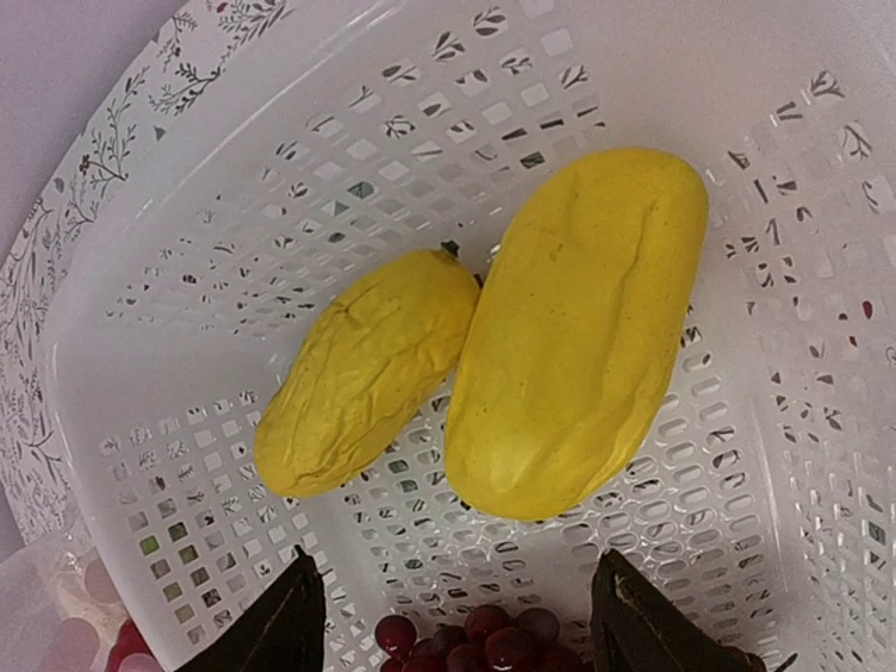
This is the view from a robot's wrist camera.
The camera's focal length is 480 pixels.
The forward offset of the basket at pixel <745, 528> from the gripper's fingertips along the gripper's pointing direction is 3.9 cm.
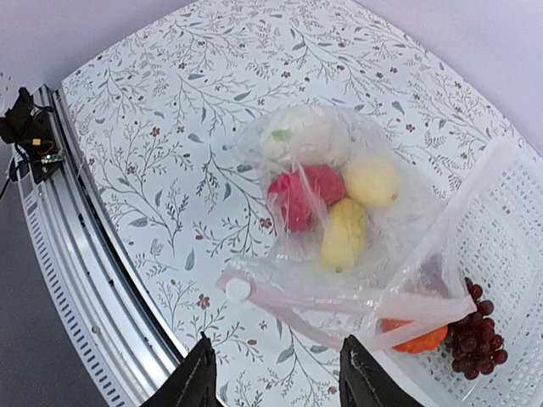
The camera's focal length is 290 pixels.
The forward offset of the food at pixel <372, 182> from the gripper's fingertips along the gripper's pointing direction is 23.4 cm.
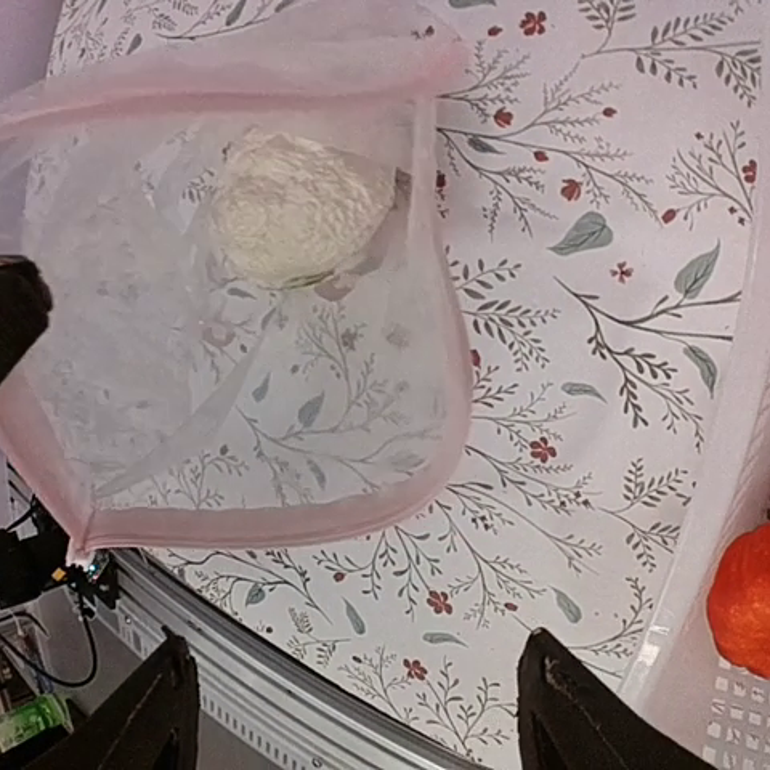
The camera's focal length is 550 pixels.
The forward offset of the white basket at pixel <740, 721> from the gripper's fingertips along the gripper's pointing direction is 2.5 cm.
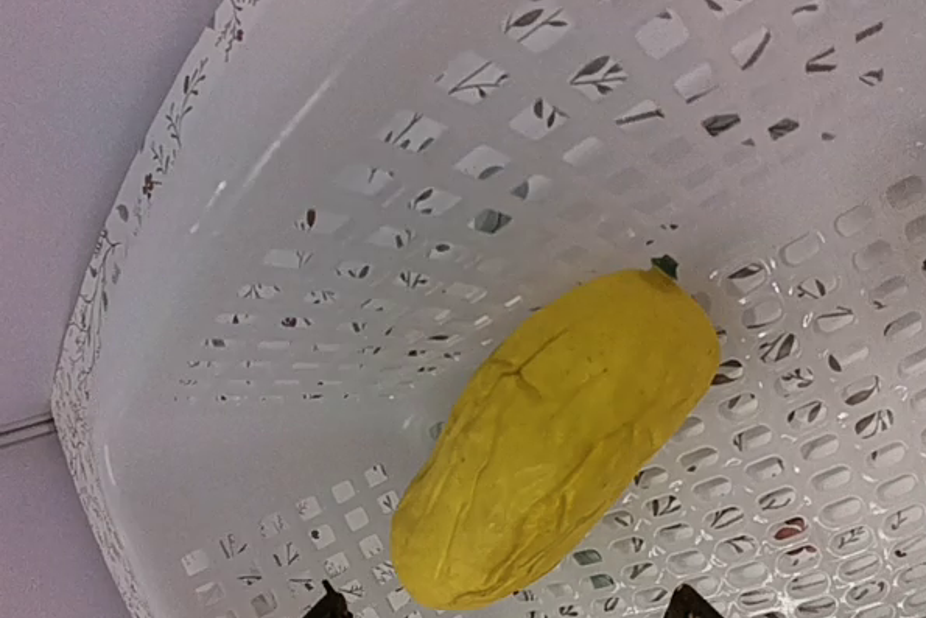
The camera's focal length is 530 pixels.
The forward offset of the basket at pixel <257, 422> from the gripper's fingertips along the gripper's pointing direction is 5.9 cm.
